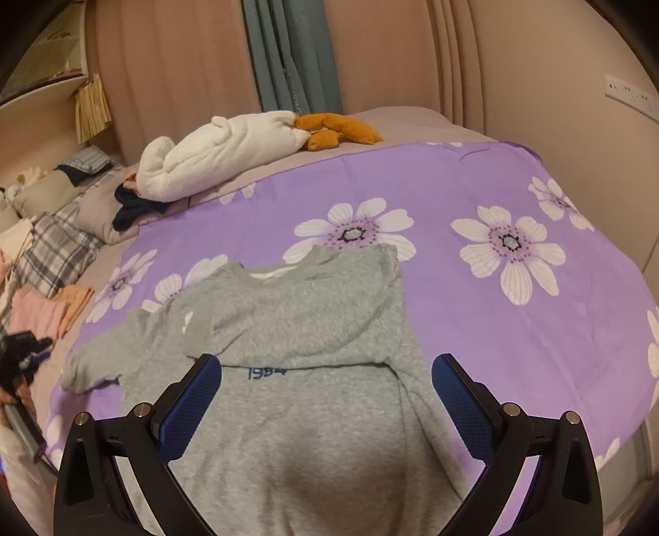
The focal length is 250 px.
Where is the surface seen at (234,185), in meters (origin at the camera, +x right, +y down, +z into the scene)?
(-0.268, -0.276, 0.646)

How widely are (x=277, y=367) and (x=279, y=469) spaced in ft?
0.38

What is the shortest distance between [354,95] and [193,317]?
131.6 cm

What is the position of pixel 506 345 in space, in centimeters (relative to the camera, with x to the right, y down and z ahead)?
(20.7, 7.2, 23.8)

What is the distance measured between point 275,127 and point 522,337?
787 millimetres

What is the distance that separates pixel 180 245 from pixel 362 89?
118.4cm

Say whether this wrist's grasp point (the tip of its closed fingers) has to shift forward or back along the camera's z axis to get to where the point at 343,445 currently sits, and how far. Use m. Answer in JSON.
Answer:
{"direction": "forward", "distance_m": 0.071}

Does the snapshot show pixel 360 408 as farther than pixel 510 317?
No

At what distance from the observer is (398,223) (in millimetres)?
455

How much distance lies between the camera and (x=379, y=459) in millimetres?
185

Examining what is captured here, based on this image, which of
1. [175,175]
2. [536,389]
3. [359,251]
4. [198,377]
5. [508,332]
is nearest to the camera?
[198,377]

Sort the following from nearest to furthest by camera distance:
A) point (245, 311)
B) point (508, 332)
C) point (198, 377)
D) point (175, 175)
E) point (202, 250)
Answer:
point (198, 377)
point (508, 332)
point (245, 311)
point (202, 250)
point (175, 175)

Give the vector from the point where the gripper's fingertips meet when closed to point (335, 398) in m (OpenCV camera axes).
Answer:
(0.005, 0.078, 0.107)

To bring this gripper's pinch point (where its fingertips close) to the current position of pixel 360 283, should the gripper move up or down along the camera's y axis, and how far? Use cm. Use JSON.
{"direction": "up", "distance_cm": 3.7}

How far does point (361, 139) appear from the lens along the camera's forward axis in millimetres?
737

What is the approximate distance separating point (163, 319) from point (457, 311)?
440 millimetres

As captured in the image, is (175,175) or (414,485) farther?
(175,175)

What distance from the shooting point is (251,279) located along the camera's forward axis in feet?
1.30

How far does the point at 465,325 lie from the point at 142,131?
72.54 inches

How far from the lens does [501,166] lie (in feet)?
1.70

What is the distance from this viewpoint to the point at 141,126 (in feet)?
3.39

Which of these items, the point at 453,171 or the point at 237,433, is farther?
the point at 453,171

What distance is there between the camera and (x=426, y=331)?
0.28 meters

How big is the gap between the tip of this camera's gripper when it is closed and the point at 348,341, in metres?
0.15

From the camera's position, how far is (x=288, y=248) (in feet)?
1.50

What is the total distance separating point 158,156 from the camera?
1.828 feet

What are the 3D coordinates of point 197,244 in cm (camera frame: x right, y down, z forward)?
(-31.0, -9.2, 53.9)
